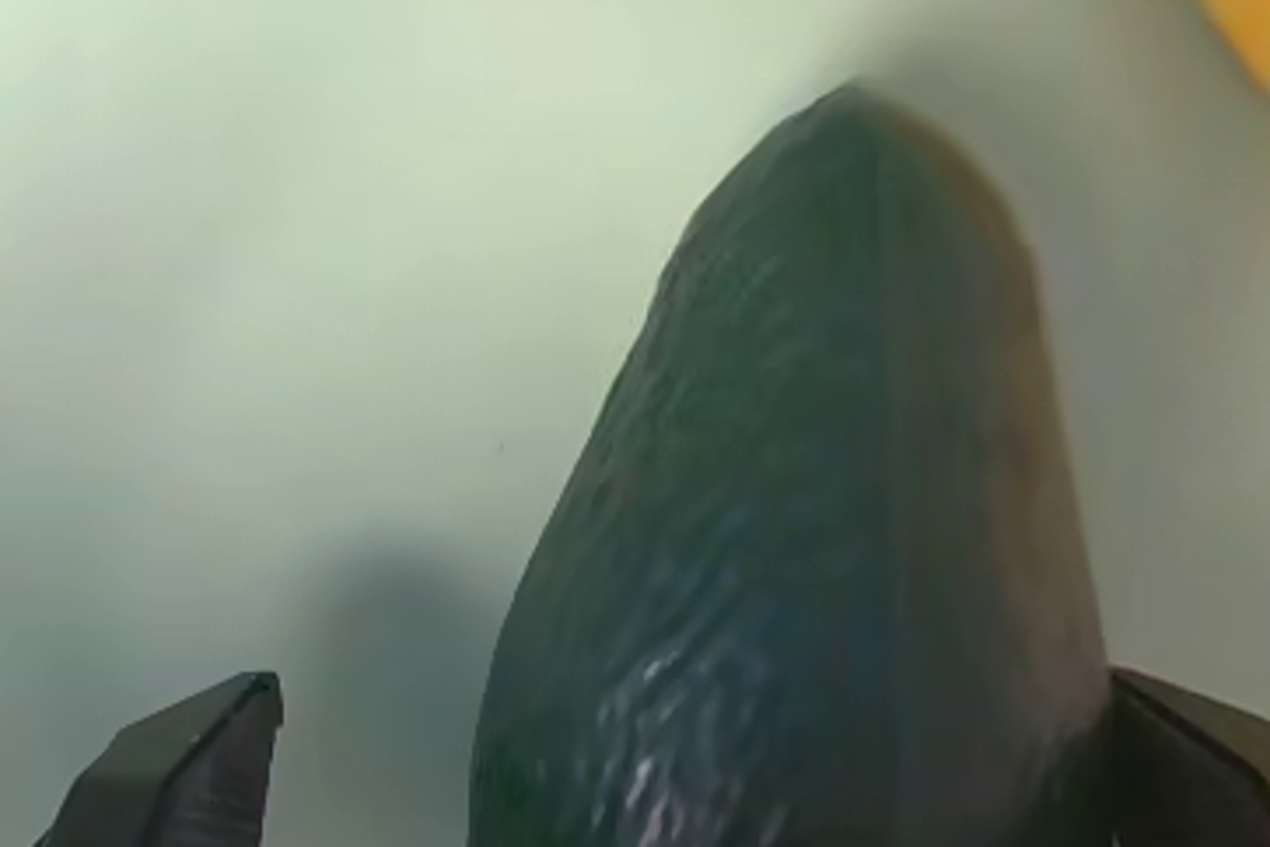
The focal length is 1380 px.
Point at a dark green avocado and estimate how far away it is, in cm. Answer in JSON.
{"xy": [788, 831], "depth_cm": 9.1}
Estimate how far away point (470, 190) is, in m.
0.142
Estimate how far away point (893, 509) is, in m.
0.094
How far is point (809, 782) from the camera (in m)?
0.091
